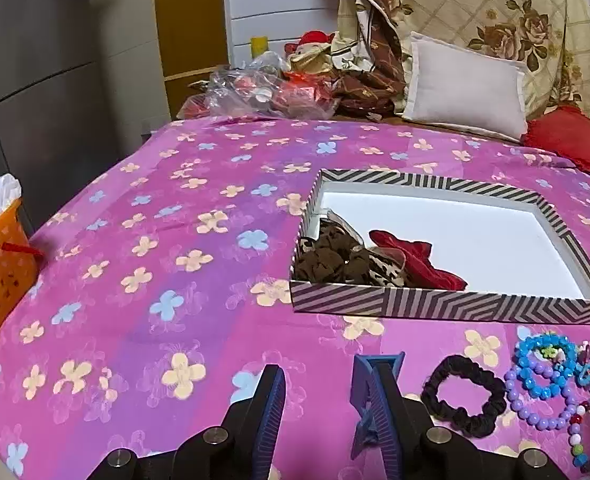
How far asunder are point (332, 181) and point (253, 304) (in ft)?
0.73

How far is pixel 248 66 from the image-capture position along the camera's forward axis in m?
0.98

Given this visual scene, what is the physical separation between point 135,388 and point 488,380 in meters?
0.29

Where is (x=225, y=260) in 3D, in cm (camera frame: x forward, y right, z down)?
(35.6, -7.8, 2.1)

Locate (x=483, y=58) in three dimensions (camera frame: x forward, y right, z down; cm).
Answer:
(85.8, 61.0, -65.6)

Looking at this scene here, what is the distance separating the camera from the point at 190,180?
555 millimetres

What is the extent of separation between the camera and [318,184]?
1.389ft

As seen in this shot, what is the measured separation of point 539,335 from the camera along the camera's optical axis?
0.755 ft

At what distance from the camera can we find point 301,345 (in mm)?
256

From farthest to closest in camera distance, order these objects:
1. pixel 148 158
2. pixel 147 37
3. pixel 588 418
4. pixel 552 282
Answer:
pixel 147 37
pixel 148 158
pixel 552 282
pixel 588 418

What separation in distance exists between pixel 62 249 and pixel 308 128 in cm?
57.6

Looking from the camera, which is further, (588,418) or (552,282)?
(552,282)

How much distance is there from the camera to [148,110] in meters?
1.43

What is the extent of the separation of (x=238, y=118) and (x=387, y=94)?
43.7 centimetres

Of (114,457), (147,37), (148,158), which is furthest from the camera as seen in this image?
(147,37)

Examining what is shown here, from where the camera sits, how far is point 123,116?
1.47m

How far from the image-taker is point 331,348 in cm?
25.1

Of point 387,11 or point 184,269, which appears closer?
point 184,269

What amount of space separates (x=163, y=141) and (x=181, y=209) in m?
0.33

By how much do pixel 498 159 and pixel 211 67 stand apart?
1.17 meters

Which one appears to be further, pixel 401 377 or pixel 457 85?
pixel 457 85

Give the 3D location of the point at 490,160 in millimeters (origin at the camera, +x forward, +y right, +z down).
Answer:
(517, 355, -160)

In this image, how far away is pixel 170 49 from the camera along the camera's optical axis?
3.931ft
